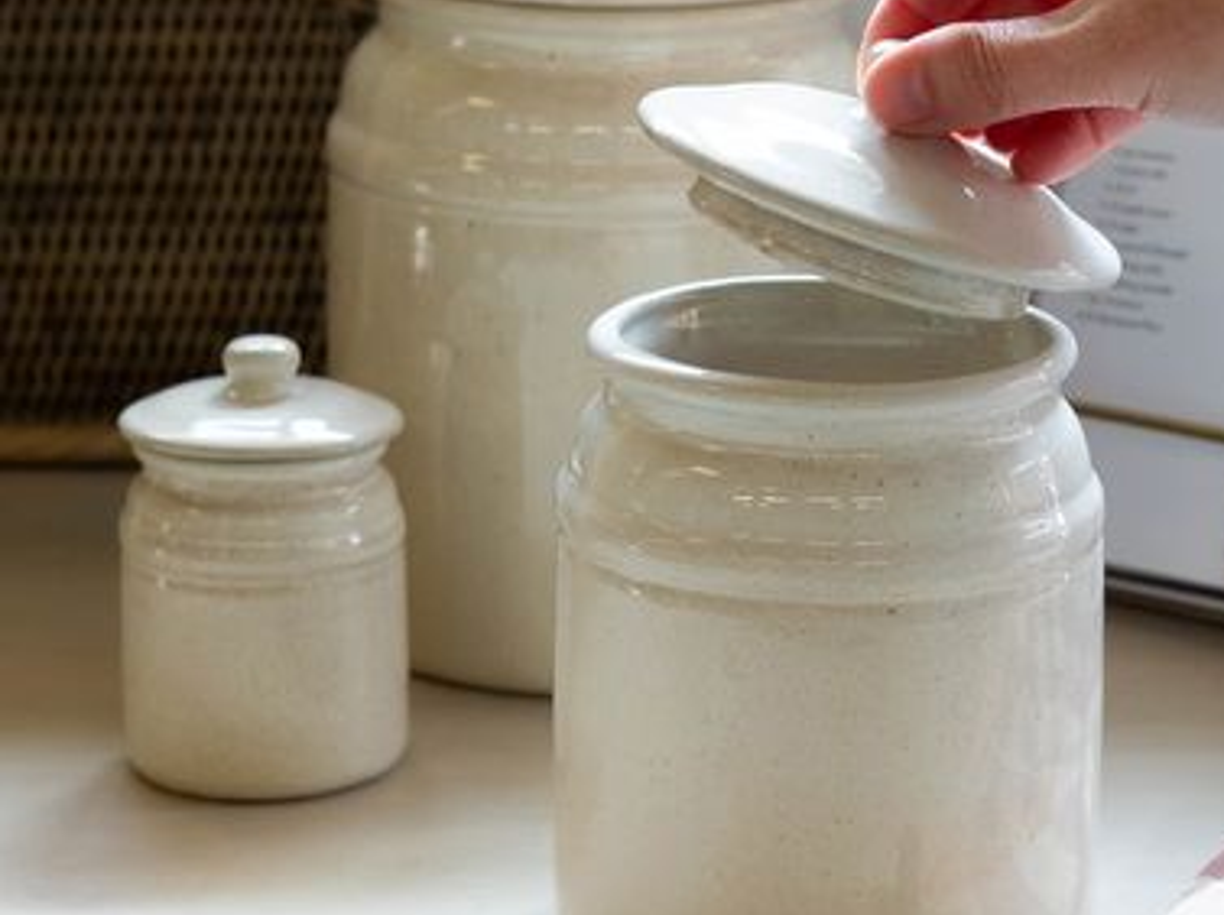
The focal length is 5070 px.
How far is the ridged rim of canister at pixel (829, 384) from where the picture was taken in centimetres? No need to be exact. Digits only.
135
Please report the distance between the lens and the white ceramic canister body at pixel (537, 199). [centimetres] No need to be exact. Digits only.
157
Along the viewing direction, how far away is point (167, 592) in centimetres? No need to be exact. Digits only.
152
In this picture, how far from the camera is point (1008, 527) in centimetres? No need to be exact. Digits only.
136
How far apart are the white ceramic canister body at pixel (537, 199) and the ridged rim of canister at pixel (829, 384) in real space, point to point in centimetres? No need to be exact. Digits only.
25
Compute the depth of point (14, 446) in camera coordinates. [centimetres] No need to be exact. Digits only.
181
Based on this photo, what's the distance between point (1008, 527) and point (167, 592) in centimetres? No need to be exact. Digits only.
29
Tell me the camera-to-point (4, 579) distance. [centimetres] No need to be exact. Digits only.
172
